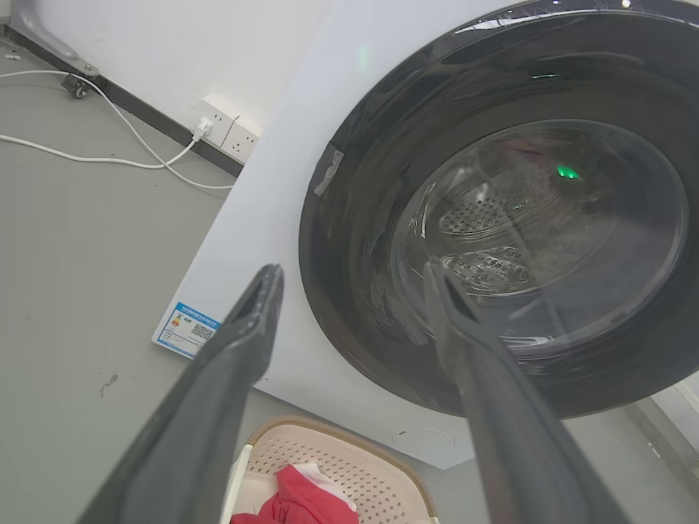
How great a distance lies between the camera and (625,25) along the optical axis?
9.34 inches

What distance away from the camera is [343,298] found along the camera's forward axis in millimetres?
429

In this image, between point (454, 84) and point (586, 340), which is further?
point (586, 340)

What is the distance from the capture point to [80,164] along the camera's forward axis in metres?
0.817

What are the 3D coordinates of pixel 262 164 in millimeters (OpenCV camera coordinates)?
(-92, -104, 378)

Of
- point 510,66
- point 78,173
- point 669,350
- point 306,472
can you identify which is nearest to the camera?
point 510,66

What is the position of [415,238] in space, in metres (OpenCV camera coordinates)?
(0.080, -0.029, 0.433)

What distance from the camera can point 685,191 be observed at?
0.318m

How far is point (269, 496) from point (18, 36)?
130.0 centimetres

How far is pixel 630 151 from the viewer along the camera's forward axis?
0.319m

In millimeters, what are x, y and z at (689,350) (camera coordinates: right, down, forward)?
(395, 104, 388)

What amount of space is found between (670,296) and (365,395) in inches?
17.56

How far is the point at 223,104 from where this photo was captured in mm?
999

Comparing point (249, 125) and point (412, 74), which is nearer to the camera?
point (412, 74)

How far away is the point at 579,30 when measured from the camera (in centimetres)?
24.4

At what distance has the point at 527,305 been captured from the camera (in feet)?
1.590

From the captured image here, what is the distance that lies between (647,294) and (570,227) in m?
0.118

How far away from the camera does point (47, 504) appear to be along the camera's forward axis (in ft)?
1.364

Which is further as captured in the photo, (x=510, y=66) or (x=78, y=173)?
(x=78, y=173)

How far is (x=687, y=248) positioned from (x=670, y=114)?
158mm

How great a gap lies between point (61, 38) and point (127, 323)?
0.871 metres

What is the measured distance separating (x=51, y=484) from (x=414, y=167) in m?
0.564

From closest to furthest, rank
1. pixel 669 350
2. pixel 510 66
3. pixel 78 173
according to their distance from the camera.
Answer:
pixel 510 66
pixel 669 350
pixel 78 173
